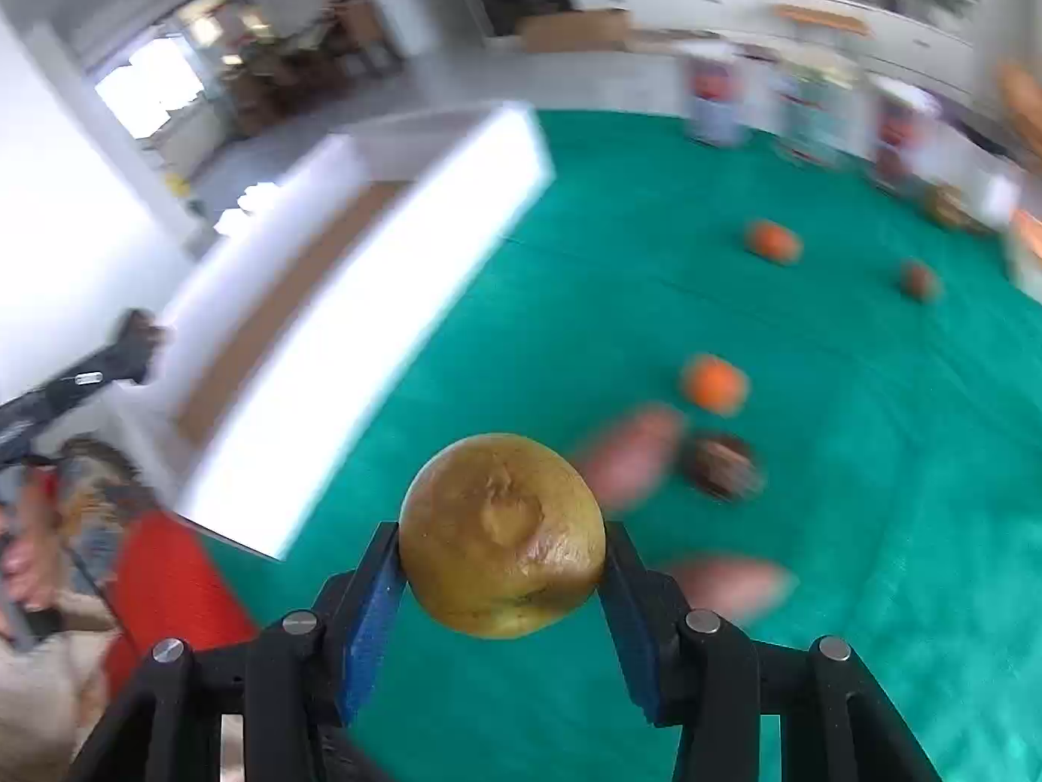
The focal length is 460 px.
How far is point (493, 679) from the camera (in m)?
0.229
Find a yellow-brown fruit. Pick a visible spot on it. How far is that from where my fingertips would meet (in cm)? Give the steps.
Where the fingertips would meet: pixel (501, 542), depth: about 12.9 cm
Yellow-brown fruit: pixel (503, 533), depth: about 9.1 cm
Ahead = object depth - fingertip depth = 9.1 - 12.9 = -3.8 cm
Right of the fingertips: about 0.0 cm
Down from the fingertips: about -1.3 cm
Straight-line distance = sqrt(ahead^2 + right^2 + down^2) = sqrt((-3.8)^2 + 0.0^2 + (-1.3)^2) = 4.0 cm
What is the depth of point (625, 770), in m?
0.180
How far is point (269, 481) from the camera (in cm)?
33.1
